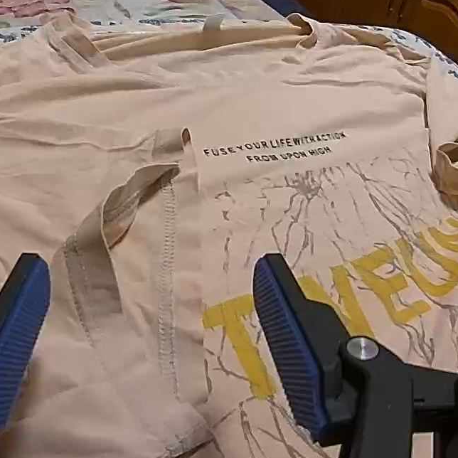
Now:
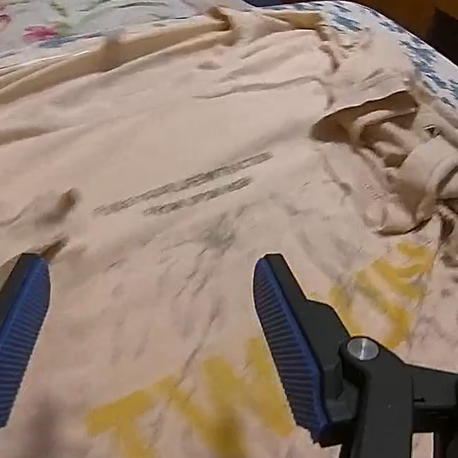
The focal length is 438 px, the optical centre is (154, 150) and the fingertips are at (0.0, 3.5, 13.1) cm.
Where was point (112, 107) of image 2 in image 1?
[210, 77]
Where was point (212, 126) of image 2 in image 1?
[297, 105]
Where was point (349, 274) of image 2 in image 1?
[410, 232]
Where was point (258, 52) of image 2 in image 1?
[332, 56]
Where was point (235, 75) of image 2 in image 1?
[314, 71]
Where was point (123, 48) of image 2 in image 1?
[220, 34]
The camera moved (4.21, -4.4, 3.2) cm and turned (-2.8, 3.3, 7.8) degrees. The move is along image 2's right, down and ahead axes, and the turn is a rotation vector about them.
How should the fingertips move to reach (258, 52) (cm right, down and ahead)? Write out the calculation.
Match in image 1: (332, 56)
Lens distortion: too large to triangulate
Depth by eye ≈ 33.7 cm
Right of the camera ≈ 8.3 cm
Down from the camera ≈ -7.8 cm
From the fingertips = (right, down, depth) - fingertips = (8.3, -7.8, 33.7) - (0.0, 3.5, 13.1) = (8.3, -11.3, 20.6) cm
Is that point where the fingertips would close? no
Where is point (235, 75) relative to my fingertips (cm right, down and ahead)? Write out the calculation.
Match in image 1: (314, 71)
Lens distortion: too large to triangulate
Depth by eye ≈ 30.8 cm
Right of the camera ≈ 5.9 cm
Down from the camera ≈ -5.4 cm
From the fingertips = (right, down, depth) - fingertips = (5.9, -5.4, 30.8) - (0.0, 3.5, 13.1) = (5.9, -8.9, 17.7) cm
Is that point where the fingertips would close? no
